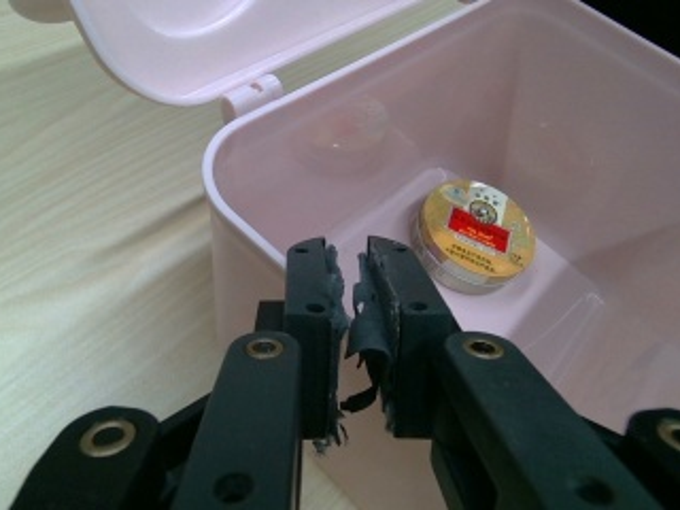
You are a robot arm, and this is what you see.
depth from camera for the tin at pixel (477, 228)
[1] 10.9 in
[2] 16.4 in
1
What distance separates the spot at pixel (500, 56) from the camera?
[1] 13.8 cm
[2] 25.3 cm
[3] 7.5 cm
2
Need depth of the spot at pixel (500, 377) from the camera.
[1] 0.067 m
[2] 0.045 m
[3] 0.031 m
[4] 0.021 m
1
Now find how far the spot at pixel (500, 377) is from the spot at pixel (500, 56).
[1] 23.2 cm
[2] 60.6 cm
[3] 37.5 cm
1
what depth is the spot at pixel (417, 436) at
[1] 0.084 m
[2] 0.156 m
1
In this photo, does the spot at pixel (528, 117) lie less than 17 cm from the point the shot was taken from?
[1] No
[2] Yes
1
